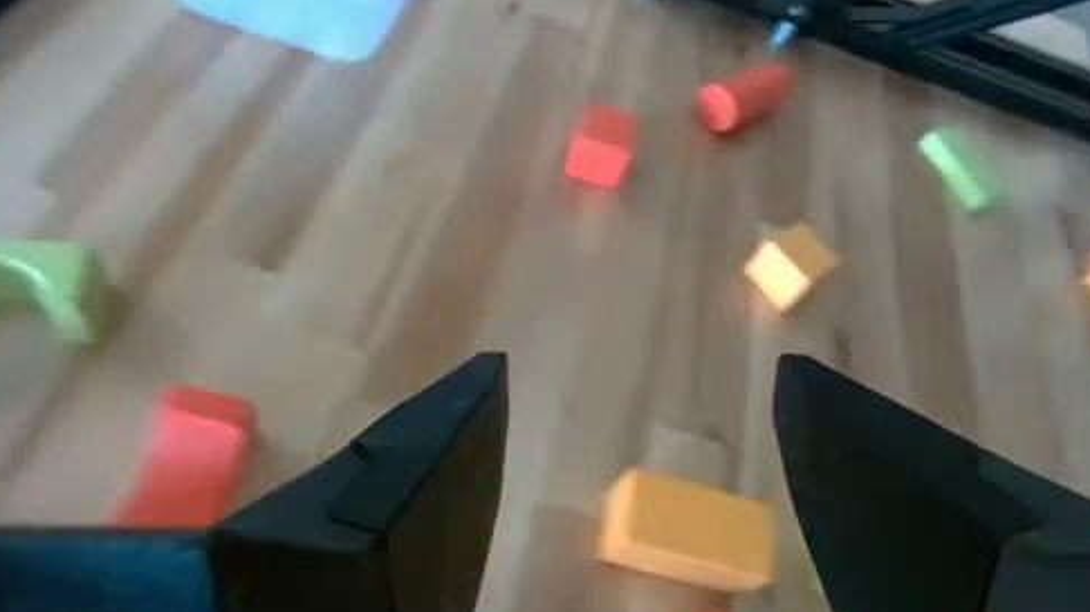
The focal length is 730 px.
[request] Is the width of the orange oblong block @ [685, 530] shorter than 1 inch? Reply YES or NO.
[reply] NO
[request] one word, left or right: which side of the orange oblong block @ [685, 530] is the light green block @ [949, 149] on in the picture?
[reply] right
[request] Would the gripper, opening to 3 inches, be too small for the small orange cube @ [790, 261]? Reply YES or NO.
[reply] NO
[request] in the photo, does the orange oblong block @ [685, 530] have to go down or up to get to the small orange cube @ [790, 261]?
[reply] up
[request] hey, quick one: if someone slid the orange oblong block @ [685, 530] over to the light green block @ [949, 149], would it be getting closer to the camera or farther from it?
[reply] farther
